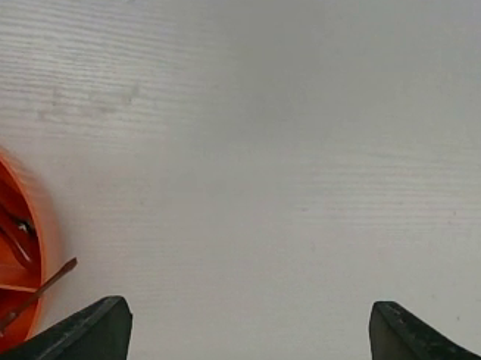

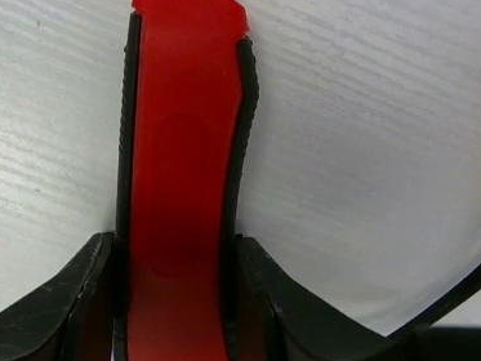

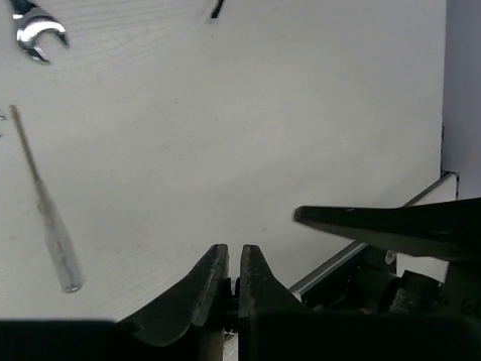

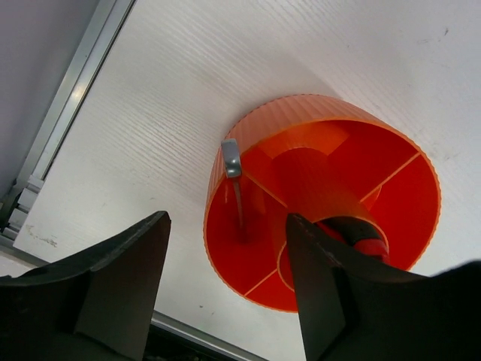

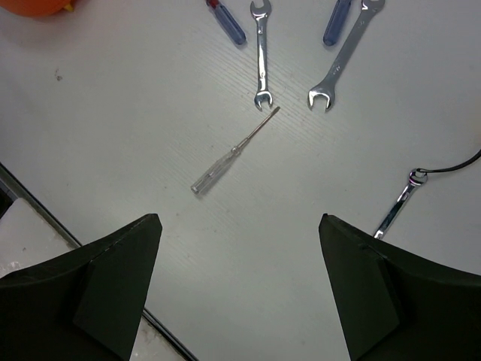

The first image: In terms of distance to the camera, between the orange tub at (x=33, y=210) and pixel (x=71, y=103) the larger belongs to pixel (x=71, y=103).
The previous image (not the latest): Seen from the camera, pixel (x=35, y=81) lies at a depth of 8.8 inches.
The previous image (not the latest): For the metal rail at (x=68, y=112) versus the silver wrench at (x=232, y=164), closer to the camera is the silver wrench.
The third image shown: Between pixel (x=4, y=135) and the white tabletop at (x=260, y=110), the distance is 8.4 inches.
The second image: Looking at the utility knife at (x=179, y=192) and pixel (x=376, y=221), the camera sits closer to the utility knife at (x=179, y=192).
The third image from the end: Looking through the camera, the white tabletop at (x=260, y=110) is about 14.8 inches away.
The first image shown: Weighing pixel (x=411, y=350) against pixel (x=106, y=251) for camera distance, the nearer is pixel (x=411, y=350).
